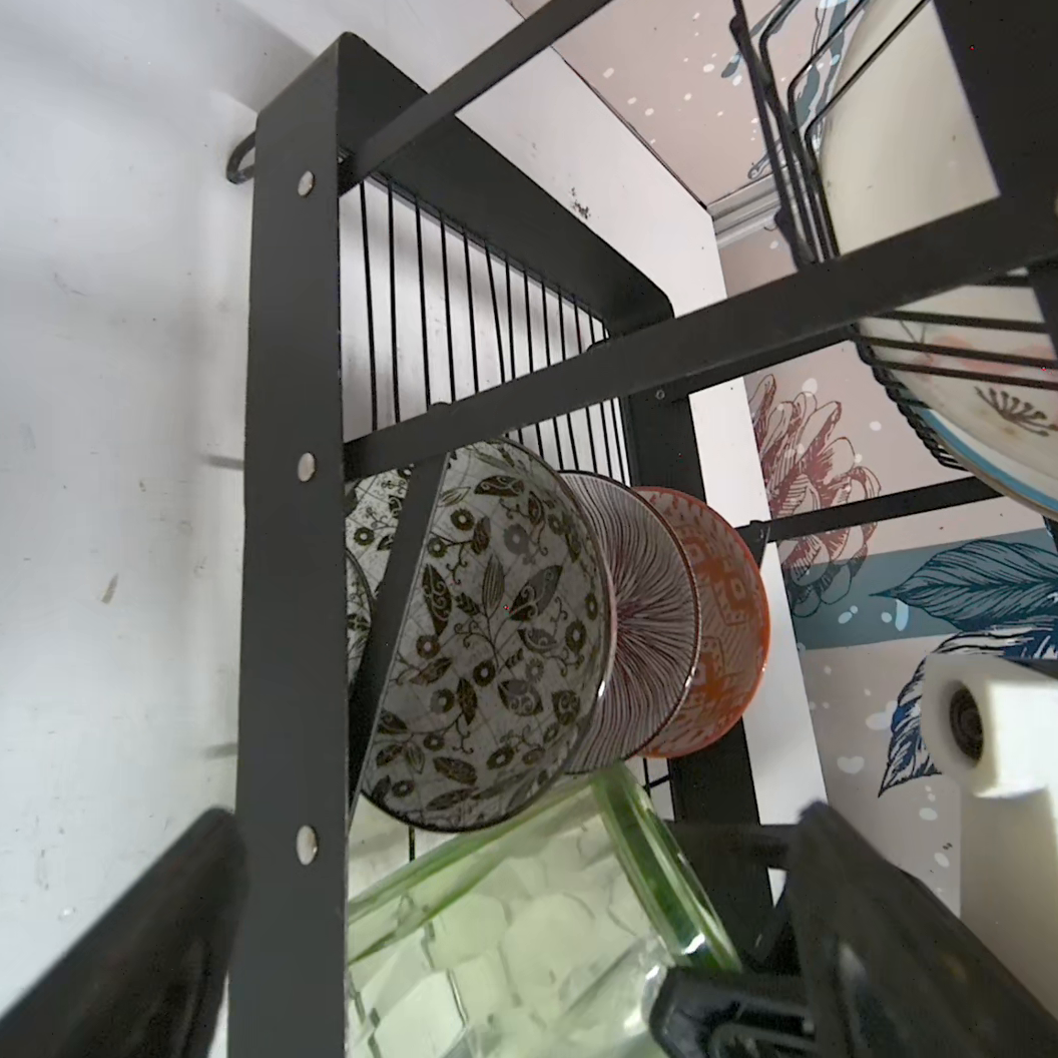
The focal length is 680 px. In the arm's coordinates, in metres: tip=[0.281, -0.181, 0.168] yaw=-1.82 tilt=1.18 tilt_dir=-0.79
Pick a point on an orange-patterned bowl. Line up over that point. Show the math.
Orange-patterned bowl: at (733, 610)
Spot straight below the gripper: (49, 825)
Error right in the image ≈ 0.207 m
Error up in the image ≈ 0.073 m
Image right, in the arm's axes = (cos(yaw), sin(yaw)) = (cos(-1.82), sin(-1.82)) = (-0.247, -0.969)
Image up, in the arm's axes = (-sin(yaw), cos(yaw)) = (0.969, -0.247)
Move = error right * image right + error up * image up = 0.207 * (-0.247, -0.969) + 0.073 * (0.969, -0.247) = (0.020, -0.219) m
New position = tip + move = (0.281, -0.181) + (0.020, -0.219) = (0.301, -0.400) m
Distance to move = sqrt(0.020^2 + (-0.219)^2) = 0.220 m
Lined up already (within 0.02 m)? 0.220 >= 0.02, so no
